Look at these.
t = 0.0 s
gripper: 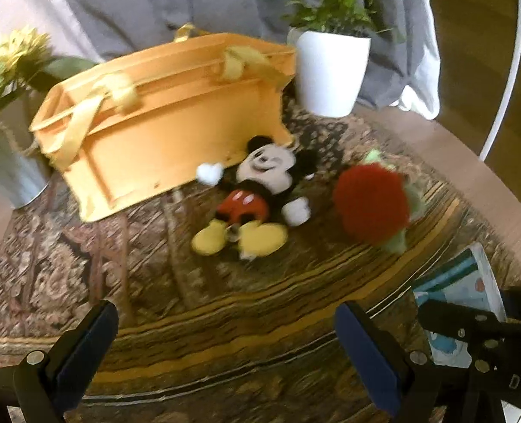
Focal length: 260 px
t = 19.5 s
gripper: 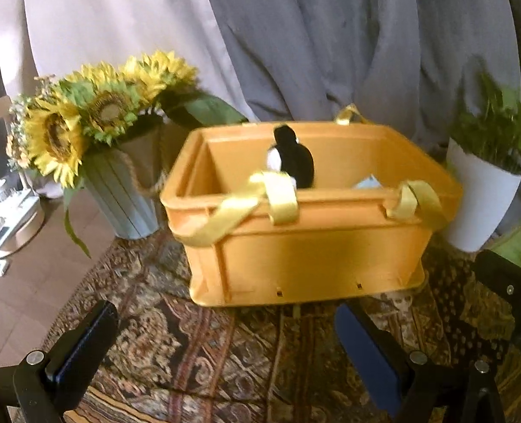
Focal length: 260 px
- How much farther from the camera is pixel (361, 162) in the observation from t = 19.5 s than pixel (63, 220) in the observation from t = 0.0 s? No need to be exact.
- 4 in.
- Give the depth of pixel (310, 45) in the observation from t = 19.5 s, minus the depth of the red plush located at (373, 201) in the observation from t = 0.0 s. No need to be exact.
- 5 in.
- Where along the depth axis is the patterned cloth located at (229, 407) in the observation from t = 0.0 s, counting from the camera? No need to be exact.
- ~6 in.
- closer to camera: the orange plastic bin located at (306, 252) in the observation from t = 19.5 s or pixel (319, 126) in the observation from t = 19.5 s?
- The orange plastic bin located at (306, 252) in the observation from t = 19.5 s.
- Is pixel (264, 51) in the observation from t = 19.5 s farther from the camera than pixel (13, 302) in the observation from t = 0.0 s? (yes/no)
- Yes.
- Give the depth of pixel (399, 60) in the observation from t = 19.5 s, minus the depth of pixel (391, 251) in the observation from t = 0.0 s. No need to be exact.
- 2 in.
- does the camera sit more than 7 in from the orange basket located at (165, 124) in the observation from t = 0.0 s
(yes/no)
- Yes.
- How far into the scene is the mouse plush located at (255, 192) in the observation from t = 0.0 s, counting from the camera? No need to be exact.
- ~10 in.
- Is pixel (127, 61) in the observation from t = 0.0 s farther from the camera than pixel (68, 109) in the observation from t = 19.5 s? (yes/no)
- Yes.
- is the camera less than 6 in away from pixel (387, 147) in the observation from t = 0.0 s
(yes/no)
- No.
